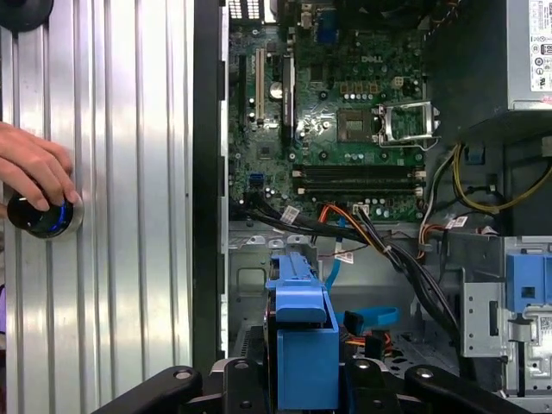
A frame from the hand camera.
nearer item, the round knob at (x=40, y=215) vs the spot at pixel (x=473, y=393) = the spot at pixel (x=473, y=393)
sensor-to-spot at pixel (x=341, y=179) distance = 41.4 cm
the spot at pixel (x=70, y=276) depth (from camera) = 43.5 cm
distance camera to the spot at pixel (x=281, y=71) = 41.5 cm
